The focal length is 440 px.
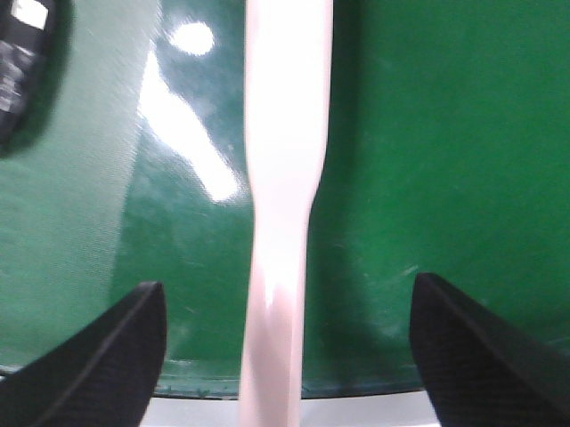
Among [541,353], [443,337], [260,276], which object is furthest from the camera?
[260,276]

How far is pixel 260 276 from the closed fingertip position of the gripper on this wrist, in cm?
6.5

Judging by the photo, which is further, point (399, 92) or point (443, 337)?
point (399, 92)

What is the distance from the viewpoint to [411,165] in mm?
241

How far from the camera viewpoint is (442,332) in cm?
9.9

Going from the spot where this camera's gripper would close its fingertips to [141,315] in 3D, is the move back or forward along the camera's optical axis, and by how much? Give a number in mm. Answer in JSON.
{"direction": "back", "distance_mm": 21}

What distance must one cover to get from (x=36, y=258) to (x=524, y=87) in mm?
289

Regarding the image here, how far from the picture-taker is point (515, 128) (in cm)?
23.7

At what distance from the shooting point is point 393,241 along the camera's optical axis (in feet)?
0.795

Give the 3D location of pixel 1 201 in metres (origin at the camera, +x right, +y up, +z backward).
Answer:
(-0.166, -0.002, -0.260)

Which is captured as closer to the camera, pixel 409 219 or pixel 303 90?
pixel 303 90

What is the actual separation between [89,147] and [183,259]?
0.085 m

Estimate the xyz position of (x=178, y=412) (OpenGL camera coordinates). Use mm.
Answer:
(-56, -113, -234)

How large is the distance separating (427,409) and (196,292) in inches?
5.38

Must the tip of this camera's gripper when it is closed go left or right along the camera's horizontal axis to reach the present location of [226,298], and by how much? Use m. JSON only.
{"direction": "left", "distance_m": 0.033}

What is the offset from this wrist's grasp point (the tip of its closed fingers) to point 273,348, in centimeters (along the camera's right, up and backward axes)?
(-0.5, -3.1, -5.8)

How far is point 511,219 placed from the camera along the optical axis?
0.781 feet

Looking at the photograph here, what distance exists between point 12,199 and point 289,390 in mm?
196

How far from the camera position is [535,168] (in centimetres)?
23.6

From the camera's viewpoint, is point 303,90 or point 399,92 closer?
point 303,90

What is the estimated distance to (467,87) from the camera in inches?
9.41

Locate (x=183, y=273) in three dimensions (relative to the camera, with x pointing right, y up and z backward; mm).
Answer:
(-59, -43, -253)

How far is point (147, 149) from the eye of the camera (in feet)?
0.830

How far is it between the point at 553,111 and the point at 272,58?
0.154m

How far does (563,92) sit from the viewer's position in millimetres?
235

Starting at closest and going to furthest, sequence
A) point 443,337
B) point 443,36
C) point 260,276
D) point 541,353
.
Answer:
point 541,353, point 443,337, point 260,276, point 443,36

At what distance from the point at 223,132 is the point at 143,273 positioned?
9.3cm
